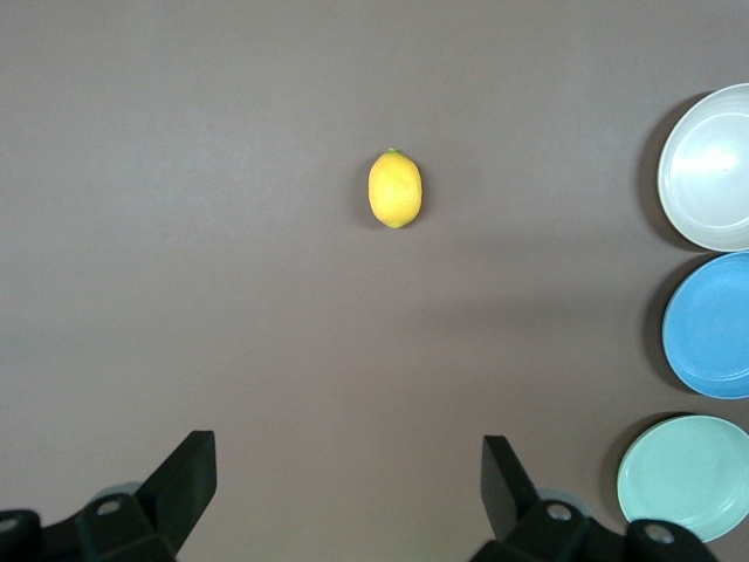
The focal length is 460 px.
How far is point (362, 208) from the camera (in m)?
0.574
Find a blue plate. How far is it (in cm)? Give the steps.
Location: (710, 326)
Edges: (705, 264), (705, 395)
Apparent span = 395 - 264 = 131 px
Physical span ≈ 17.7 cm
Distance = focal length · physical span / apparent span = 460 · 17.7 / 131 = 62.2 cm
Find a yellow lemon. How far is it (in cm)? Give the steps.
Location: (394, 189)
Edges: (395, 150), (395, 228)
Apparent span = 228 - 150 = 78 px
Physical span ≈ 9.1 cm
Distance = focal length · physical span / apparent span = 460 · 9.1 / 78 = 53.7 cm
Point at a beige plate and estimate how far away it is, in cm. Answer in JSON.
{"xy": [707, 171], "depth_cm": 56.1}
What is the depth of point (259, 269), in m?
0.587
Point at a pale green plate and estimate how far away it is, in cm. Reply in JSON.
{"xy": [688, 474], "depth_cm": 63.6}
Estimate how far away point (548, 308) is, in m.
0.599
